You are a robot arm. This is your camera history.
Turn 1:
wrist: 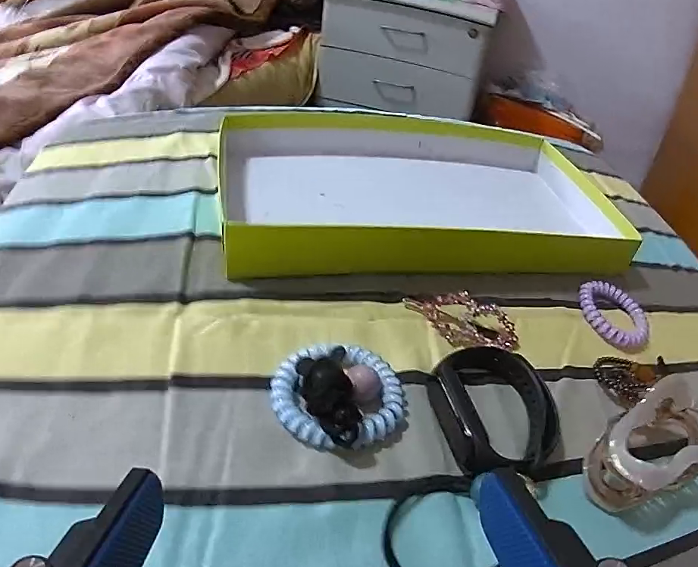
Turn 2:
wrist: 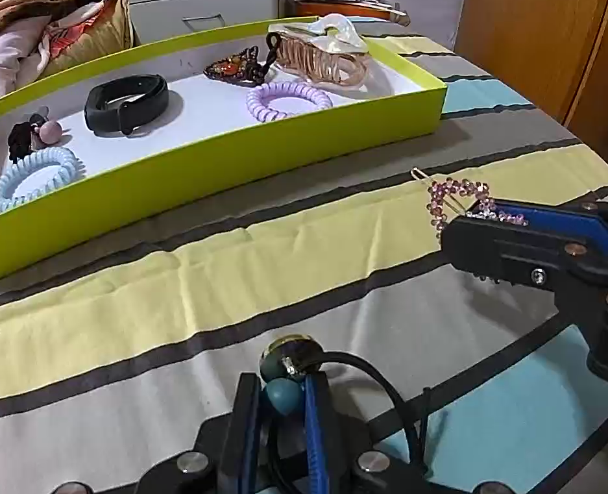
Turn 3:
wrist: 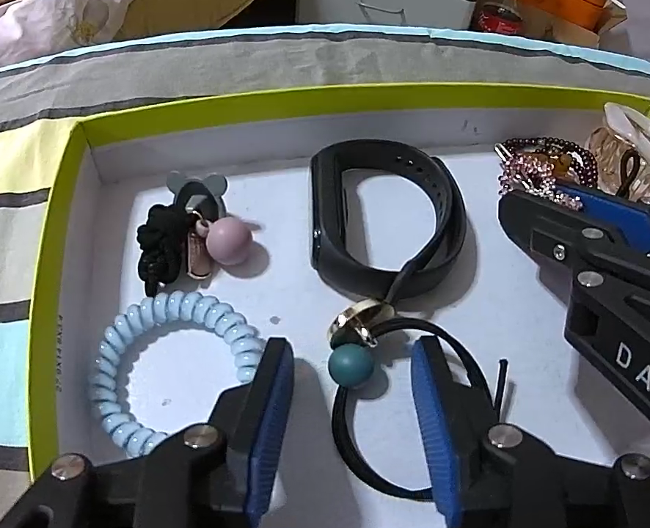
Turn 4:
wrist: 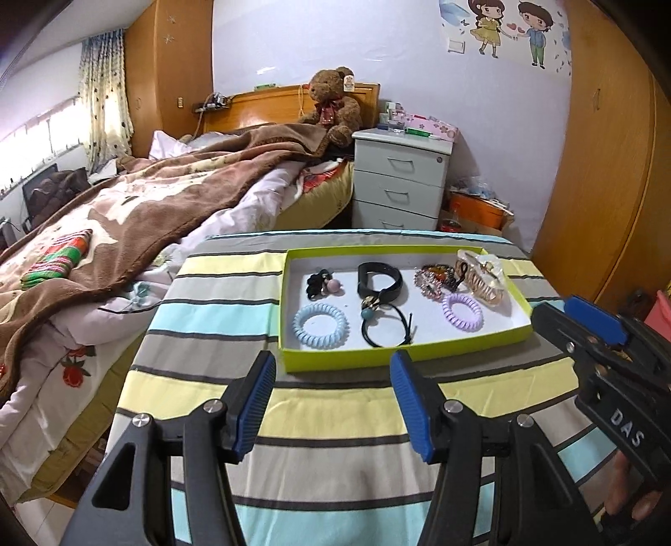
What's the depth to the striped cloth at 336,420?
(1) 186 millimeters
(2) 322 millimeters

1

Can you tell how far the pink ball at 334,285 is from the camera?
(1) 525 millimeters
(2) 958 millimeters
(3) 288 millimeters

3

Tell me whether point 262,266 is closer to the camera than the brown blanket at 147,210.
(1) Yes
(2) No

1

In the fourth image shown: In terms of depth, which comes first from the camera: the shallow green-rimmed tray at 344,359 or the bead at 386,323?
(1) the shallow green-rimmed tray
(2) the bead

1

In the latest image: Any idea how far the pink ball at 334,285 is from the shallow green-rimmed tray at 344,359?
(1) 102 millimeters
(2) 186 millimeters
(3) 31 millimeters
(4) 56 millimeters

1

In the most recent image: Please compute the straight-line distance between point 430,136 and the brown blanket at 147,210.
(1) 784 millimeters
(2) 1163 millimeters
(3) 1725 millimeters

2

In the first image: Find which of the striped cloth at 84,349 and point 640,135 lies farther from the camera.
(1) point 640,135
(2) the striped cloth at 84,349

1

